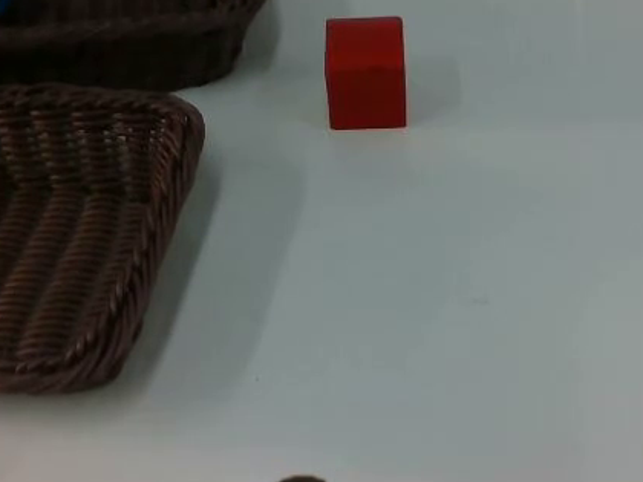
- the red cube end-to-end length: 6.6 centimetres.
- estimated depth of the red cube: 55.9 centimetres.
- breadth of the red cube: 4.7 centimetres.
